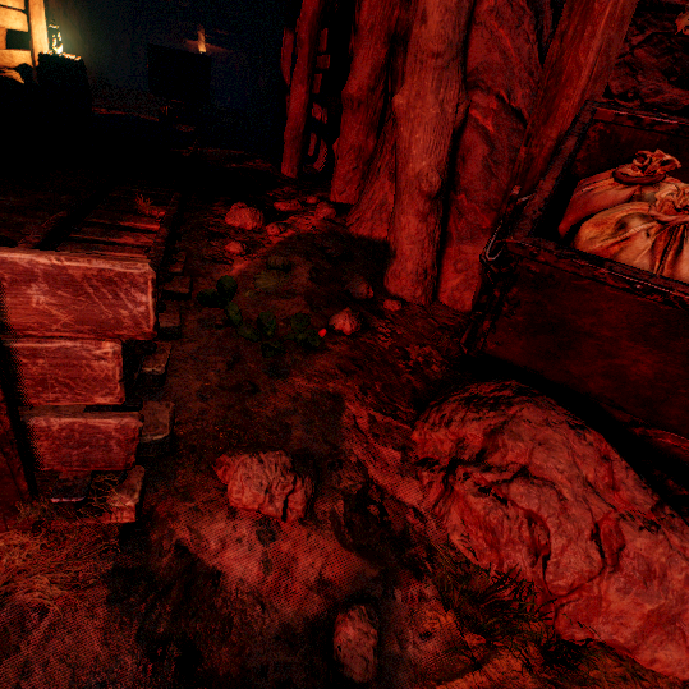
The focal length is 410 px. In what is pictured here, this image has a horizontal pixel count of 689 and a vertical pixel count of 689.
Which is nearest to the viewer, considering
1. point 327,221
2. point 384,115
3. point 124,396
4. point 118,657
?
point 124,396

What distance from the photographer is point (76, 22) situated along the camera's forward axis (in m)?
8.94

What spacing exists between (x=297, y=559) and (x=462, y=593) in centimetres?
60

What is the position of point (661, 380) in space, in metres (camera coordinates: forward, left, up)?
(1.52, -1.11, -0.12)

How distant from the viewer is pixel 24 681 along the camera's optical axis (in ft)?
3.46

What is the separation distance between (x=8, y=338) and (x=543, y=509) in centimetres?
169

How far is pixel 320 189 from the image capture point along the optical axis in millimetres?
5788

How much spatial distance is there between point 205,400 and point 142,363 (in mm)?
323

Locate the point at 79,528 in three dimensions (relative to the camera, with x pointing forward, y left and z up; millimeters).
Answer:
(1265, 835, -576)

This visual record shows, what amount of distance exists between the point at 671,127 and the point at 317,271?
203 centimetres

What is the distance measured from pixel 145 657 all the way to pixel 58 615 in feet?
0.93

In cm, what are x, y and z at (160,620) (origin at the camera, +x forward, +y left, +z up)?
(123, 55, -82)

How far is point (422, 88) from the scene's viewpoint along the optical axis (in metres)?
2.78

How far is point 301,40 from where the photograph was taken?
5273 mm

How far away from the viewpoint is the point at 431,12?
2.70 m

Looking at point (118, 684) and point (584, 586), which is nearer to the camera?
point (118, 684)

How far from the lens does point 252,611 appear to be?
1.29 metres

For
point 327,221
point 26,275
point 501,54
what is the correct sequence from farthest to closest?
point 327,221 → point 501,54 → point 26,275

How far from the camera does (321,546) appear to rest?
4.95 feet

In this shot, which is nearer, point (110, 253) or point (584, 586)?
point (584, 586)

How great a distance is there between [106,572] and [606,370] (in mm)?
1870

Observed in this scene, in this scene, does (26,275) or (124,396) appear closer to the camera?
(26,275)

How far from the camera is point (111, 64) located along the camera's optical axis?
12.8m
